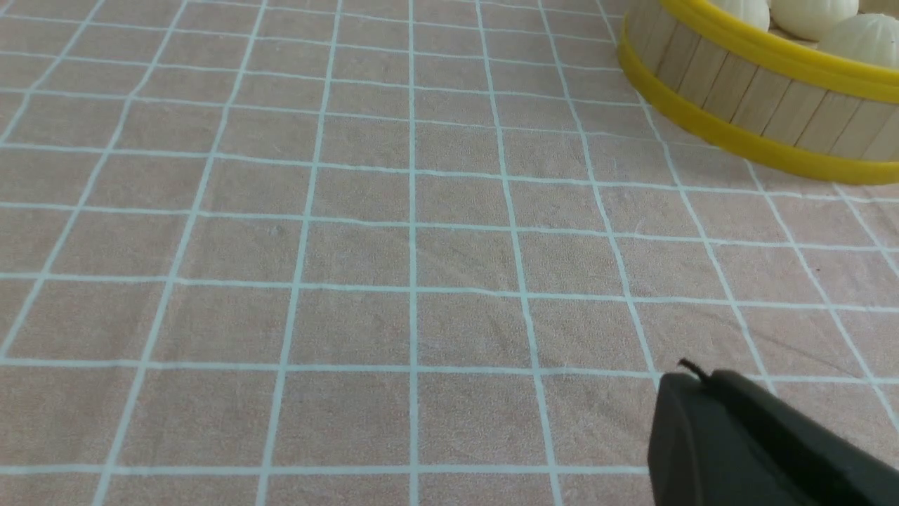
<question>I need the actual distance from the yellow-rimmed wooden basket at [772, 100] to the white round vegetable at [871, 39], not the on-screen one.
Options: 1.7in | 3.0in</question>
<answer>3.0in</answer>
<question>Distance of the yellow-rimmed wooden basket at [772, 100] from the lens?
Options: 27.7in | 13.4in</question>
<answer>13.4in</answer>
